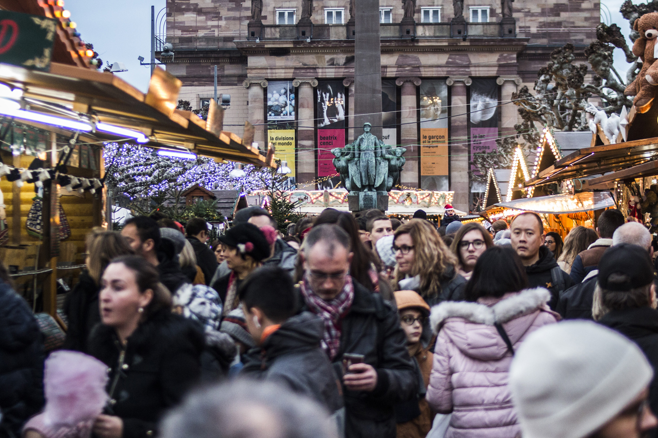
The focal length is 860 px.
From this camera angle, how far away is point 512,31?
57.7 meters

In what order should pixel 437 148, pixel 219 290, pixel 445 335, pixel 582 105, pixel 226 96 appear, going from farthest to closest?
pixel 437 148, pixel 226 96, pixel 582 105, pixel 219 290, pixel 445 335

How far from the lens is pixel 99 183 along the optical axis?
12.5m

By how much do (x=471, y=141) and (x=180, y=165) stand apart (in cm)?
2772

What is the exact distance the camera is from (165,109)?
621 centimetres

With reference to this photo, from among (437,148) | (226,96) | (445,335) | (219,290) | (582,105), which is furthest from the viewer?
(437,148)

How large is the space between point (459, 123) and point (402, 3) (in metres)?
9.35

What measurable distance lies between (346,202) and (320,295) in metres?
21.7

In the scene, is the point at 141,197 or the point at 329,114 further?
the point at 329,114

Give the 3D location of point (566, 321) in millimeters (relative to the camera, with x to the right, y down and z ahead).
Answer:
(560, 242, 2020)

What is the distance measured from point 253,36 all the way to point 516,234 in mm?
53975

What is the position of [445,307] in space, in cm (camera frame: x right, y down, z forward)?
(51, 39, 380)

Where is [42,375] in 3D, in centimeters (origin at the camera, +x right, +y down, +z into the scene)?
(-128, 70, 393)

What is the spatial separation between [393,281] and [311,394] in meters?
3.32

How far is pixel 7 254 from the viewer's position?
879cm

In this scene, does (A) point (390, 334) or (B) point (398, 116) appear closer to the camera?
(A) point (390, 334)

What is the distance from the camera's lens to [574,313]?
527 cm

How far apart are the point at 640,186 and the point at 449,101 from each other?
43734 millimetres

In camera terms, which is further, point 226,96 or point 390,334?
point 226,96

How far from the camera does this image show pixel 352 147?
64.2 feet

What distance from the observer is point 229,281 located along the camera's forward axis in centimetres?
593

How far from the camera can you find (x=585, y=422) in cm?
180

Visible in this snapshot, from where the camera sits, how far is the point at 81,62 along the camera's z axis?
10588mm
